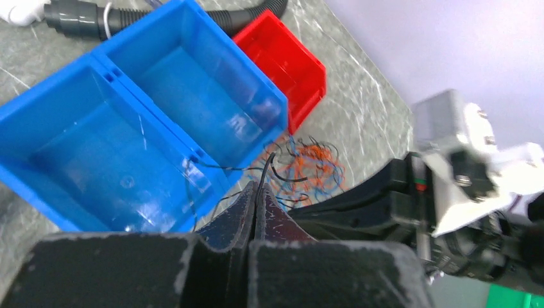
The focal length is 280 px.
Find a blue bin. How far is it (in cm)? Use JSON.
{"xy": [95, 165], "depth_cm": 39.2}
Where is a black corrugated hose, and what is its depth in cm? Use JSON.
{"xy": [74, 16], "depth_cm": 37.7}
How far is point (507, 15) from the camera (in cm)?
45.7
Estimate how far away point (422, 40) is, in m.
0.57
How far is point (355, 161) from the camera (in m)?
0.57
